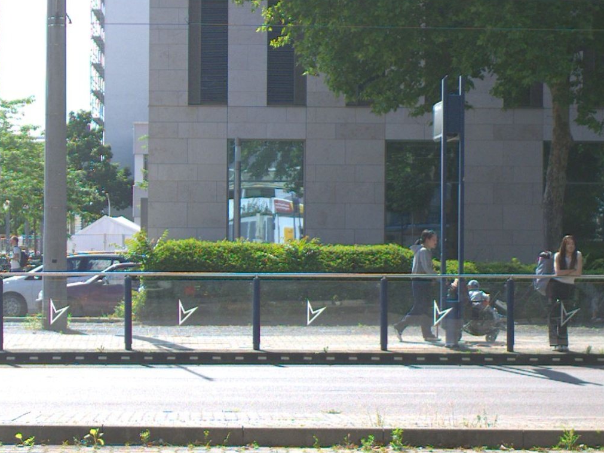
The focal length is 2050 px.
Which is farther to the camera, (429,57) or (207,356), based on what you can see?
(429,57)

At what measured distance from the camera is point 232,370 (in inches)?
1073

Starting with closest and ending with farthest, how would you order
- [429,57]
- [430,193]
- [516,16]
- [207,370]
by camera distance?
[207,370], [516,16], [429,57], [430,193]

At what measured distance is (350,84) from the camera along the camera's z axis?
177 feet

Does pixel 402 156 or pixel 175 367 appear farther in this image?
pixel 402 156

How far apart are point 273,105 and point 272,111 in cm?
19

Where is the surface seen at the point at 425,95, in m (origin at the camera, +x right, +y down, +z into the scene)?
(3.16, -3.33, 52.74)

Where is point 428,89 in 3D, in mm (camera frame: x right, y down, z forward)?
(3258, -3510, 53056)

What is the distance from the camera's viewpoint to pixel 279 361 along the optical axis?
2813cm

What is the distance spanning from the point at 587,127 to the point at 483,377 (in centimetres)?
2774

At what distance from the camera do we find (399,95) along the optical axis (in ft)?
173

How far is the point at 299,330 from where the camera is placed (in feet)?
113

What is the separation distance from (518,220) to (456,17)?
14843 mm

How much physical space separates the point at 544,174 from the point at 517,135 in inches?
58.6

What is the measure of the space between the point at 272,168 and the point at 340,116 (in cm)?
271

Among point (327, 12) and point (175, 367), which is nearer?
point (175, 367)

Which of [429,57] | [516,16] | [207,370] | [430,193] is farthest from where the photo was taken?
[430,193]

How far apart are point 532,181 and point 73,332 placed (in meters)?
33.7

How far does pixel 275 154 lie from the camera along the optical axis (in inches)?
2572

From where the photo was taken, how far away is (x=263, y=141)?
65340mm

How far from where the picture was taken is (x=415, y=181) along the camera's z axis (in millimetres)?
63177

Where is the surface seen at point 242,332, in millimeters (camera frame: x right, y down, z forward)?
(-987, 1754, 34101)

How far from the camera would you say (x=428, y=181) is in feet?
207
